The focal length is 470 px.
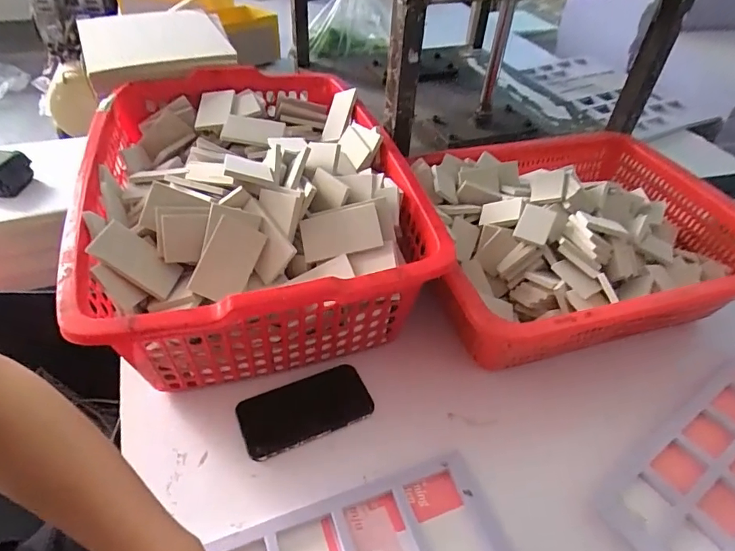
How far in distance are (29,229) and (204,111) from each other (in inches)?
37.63

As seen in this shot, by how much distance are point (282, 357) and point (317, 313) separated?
8.6 cm

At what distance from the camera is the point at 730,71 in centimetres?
127.9

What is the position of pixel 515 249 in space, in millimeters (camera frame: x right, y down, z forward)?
(182, -32, 580)

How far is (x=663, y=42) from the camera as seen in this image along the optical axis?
759 millimetres

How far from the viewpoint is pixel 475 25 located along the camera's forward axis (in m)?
1.191

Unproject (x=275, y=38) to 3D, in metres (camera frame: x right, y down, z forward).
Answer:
(-0.237, -0.614, 1.204)

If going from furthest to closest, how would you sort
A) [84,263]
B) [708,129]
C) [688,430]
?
1. [708,129]
2. [688,430]
3. [84,263]

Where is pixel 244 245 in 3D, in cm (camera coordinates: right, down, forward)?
(-14.0, -3.4, 53.1)

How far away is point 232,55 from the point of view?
781mm

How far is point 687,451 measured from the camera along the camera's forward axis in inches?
20.22

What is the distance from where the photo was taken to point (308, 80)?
0.825 metres

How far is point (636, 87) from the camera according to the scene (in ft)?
2.694

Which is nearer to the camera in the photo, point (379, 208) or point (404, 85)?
point (379, 208)

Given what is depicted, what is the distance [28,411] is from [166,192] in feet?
0.869

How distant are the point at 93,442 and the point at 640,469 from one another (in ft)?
1.709

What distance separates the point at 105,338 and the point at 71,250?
0.124 metres

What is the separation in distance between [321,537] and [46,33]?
2419 mm

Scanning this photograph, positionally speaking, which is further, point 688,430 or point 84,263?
point 688,430

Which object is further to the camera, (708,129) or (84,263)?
(708,129)

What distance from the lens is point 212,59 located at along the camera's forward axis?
77.0 centimetres

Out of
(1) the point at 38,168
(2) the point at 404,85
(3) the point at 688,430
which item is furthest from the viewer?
(1) the point at 38,168

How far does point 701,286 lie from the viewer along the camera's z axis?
536 mm
